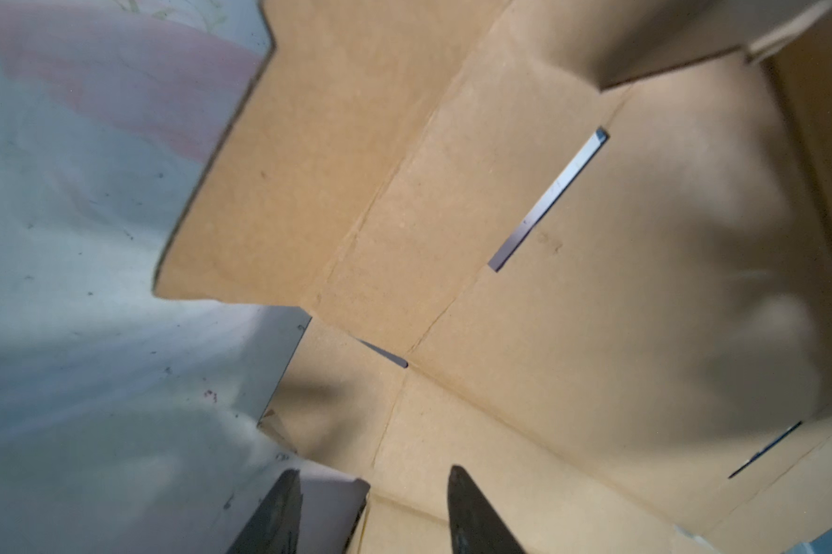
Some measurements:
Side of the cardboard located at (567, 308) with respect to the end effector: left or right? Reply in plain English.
The cardboard located at (567, 308)? right.

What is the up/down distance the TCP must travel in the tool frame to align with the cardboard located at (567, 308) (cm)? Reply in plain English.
Moving 2.3cm up aligns it.

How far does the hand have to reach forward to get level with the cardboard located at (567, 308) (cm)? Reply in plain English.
Approximately 5.2cm.

